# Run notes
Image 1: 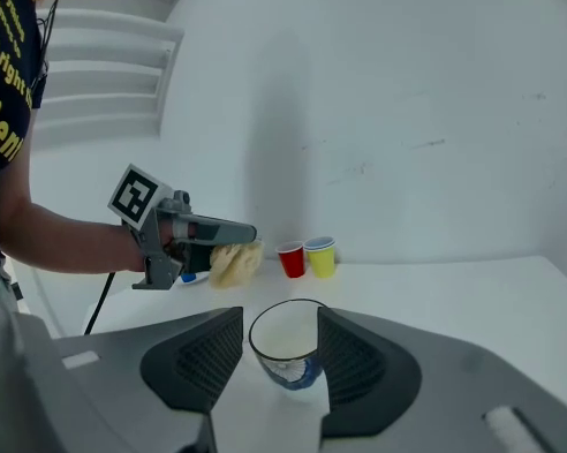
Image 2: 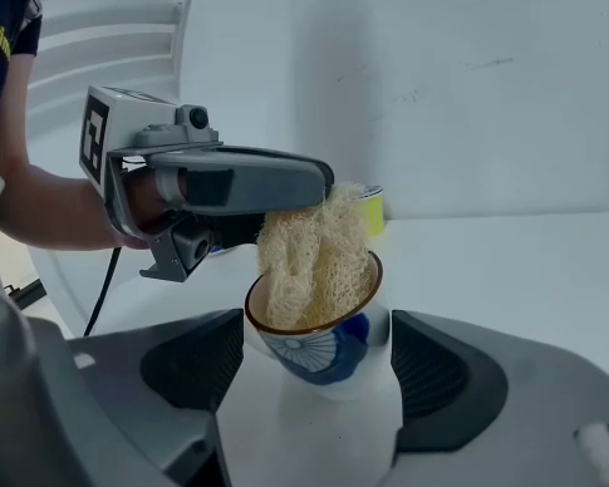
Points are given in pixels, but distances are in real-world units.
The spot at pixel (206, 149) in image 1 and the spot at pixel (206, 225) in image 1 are 0.606 m apart.
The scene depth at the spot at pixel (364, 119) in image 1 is 0.315 m.
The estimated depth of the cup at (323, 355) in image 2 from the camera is 0.085 m.
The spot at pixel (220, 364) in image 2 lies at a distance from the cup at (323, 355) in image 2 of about 0.046 m.
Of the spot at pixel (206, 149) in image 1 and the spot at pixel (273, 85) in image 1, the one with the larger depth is the spot at pixel (206, 149) in image 1.
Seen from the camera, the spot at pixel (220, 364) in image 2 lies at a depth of 0.073 m.
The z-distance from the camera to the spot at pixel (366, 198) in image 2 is 0.303 m.
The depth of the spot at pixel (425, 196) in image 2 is 0.307 m.
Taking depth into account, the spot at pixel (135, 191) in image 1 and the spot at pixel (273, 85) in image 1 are 0.452 m apart.
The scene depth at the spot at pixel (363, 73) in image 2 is 0.260 m.
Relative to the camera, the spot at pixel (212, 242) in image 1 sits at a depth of 0.203 m.
